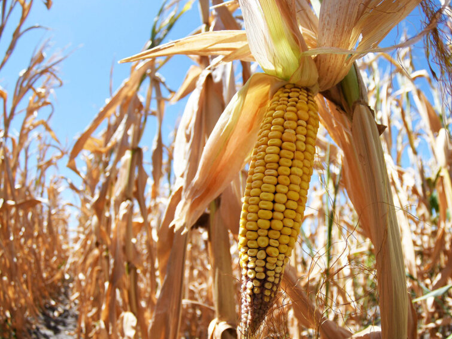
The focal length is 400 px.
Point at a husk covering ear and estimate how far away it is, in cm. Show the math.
Location: (227, 147)
Edges: (180, 226), (269, 75)
Apparent span = sqrt((269 - 180)^2 + (226 - 75)^2) = 175 px
Physical span ≈ 12.5 cm
Depth = focal length * physical span / apparent span = 400 * 12.5 / 175 = 28.6 cm
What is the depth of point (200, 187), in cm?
28.0
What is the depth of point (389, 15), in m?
0.26
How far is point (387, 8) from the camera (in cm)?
26.2
